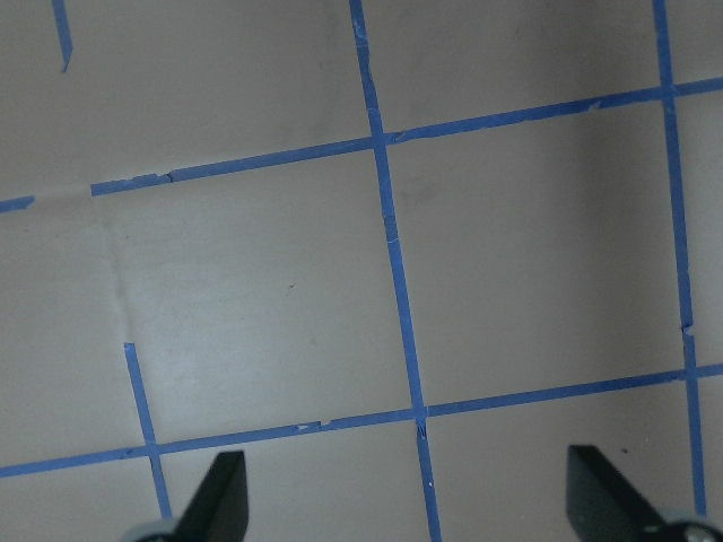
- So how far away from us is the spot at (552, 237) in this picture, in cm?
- 44.2 centimeters
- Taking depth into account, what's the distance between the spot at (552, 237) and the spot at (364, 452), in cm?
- 25.1 centimeters
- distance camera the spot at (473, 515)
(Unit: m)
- 0.479 meters
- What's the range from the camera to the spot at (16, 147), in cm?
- 44.9 centimeters
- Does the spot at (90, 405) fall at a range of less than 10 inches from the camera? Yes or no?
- No
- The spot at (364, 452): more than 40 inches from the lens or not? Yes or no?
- No
